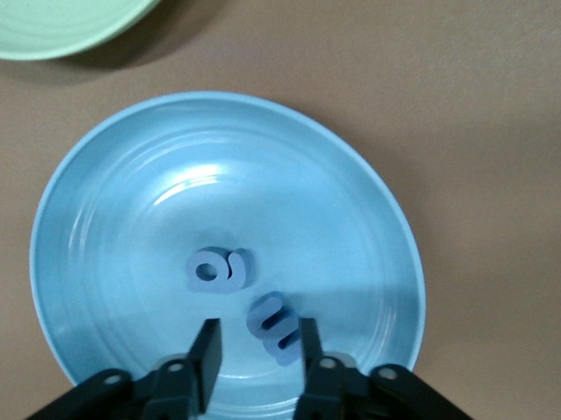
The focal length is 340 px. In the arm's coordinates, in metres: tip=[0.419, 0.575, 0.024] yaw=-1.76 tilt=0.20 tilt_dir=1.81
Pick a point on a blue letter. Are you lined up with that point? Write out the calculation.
Blue letter: at (273, 328)
Where the gripper would land: (268, 313)
Gap right in the picture ≈ 0.003 m
Gap up in the picture ≈ -0.009 m
Picture right, in the arm's axes = (cos(yaw), sin(yaw)) = (cos(-1.76), sin(-1.76)) = (-0.188, -0.982)
Picture up, in the arm's axes = (-sin(yaw), cos(yaw)) = (0.982, -0.188)
Move = gap right · picture right + gap up · picture up = 0.003 · (-0.188, -0.982) + (-0.009) · (0.982, -0.188) = (-0.009, -0.001) m
Goal = tip + move = (0.419, 0.575) + (-0.009, -0.001) = (0.410, 0.574) m
Length of the move = √((-0.009)² + (-0.001)²) = 0.009 m
Lined up (within 0.02 m)? 0.009 < 0.02, so yes
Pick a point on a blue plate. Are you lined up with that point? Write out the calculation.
Blue plate: at (289, 175)
Where the gripper would land: (268, 313)
Gap right in the picture ≈ 0.011 m
Gap up in the picture ≈ 0.074 m
Picture right, in the arm's axes = (cos(yaw), sin(yaw)) = (cos(-1.76), sin(-1.76)) = (-0.188, -0.982)
Picture up, in the arm's axes = (-sin(yaw), cos(yaw)) = (0.982, -0.188)
Move = gap right · picture right + gap up · picture up = 0.011 · (-0.188, -0.982) + 0.074 · (0.982, -0.188) = (0.071, -0.025) m
Goal = tip + move = (0.419, 0.575) + (0.071, -0.025) = (0.490, 0.550) m
Length of the move = √(0.071² + (-0.025)²) = 0.075 m
Lined up (within 0.02 m)? 0.075 ≥ 0.02, so no
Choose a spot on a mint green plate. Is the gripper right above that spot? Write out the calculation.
Mint green plate: at (61, 21)
Where the gripper would land: (268, 313)
Gap right in the picture ≈ -0.102 m
Gap up in the picture ≈ 0.153 m
Picture right, in the arm's axes = (cos(yaw), sin(yaw)) = (cos(-1.76), sin(-1.76)) = (-0.188, -0.982)
Picture up, in the arm's axes = (-sin(yaw), cos(yaw)) = (0.982, -0.188)
Move = gap right · picture right + gap up · picture up = -0.102 · (-0.188, -0.982) + 0.153 · (0.982, -0.188) = (0.169, 0.071) m
Goal = tip + move = (0.419, 0.575) + (0.169, 0.071) = (0.588, 0.646) m
Length of the move = √(0.169² + 0.071²) = 0.183 m
Lined up (within 0.02 m)? 0.183 ≥ 0.02, so no
